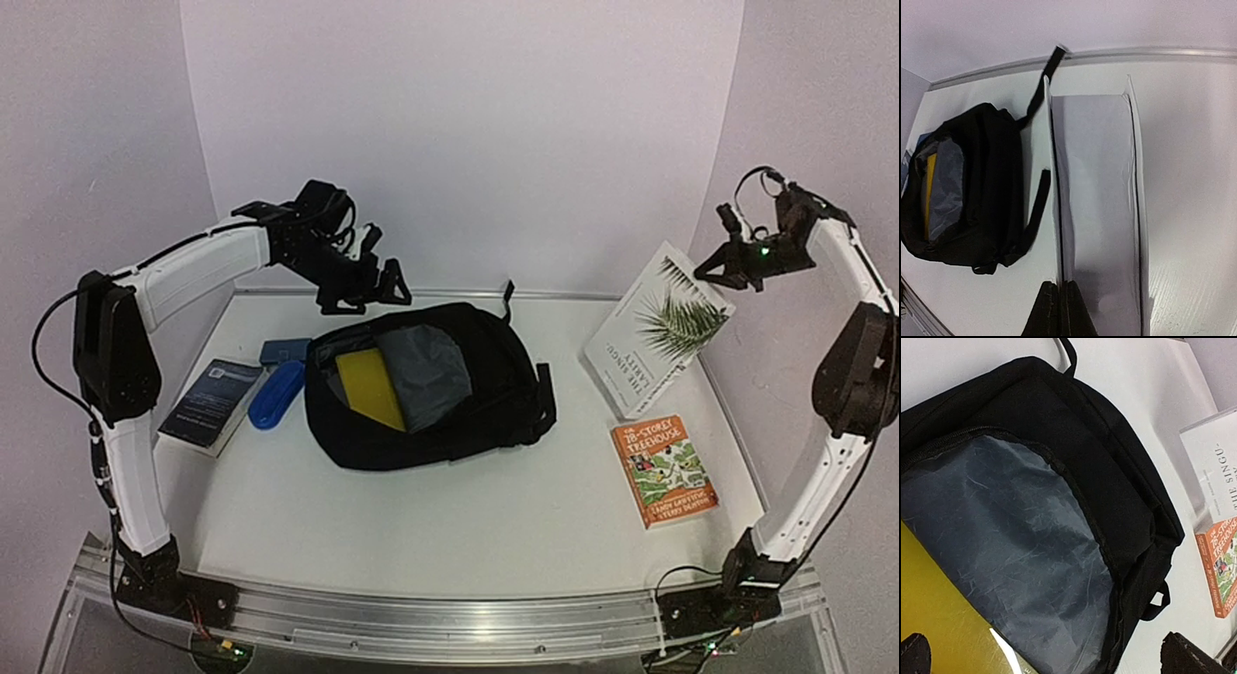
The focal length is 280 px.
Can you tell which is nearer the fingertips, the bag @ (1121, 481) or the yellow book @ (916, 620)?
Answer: yellow book
